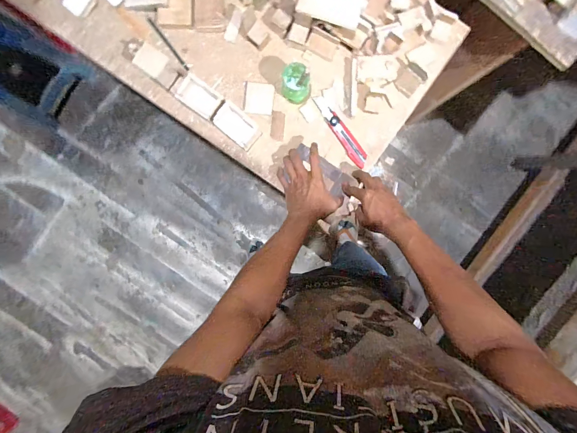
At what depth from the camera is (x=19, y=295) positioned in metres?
1.408

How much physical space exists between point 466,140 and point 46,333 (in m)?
2.389

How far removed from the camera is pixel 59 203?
142.2 cm

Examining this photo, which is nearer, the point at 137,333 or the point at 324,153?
the point at 324,153

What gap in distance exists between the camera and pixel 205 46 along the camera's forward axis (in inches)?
25.69

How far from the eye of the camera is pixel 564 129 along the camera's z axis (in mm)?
1689

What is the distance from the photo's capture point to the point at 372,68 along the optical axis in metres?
0.635

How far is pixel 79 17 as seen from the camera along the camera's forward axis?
628mm

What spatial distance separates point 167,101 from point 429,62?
1.962 feet

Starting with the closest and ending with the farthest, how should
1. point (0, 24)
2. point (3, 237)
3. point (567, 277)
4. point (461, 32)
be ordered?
point (461, 32) < point (567, 277) < point (0, 24) < point (3, 237)

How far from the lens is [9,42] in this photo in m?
1.169

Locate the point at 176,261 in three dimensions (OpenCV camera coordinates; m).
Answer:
(-0.571, 0.229, 1.485)

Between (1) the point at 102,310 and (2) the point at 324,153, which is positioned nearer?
(2) the point at 324,153

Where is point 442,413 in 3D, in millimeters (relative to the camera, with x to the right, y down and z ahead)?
(117, 149, 221)

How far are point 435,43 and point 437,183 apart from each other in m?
1.039

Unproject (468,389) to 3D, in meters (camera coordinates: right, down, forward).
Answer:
(0.154, 0.148, 0.249)

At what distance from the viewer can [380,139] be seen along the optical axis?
0.670 m

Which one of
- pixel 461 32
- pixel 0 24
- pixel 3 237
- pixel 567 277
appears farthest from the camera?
pixel 3 237

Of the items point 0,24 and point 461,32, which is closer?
point 461,32

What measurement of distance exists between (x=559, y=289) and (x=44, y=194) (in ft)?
7.134

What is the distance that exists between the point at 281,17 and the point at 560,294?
3.907 feet

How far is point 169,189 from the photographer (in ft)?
4.785

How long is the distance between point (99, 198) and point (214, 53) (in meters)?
1.141
